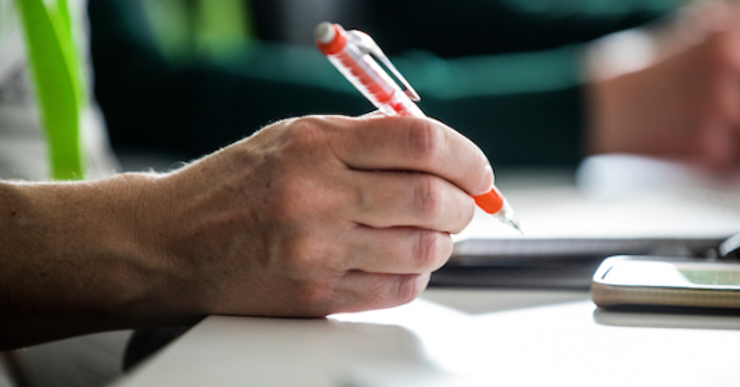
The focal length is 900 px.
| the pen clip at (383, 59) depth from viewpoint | 39 centimetres |
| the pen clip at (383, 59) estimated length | 4 centimetres |
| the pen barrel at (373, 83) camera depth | 39 centimetres |
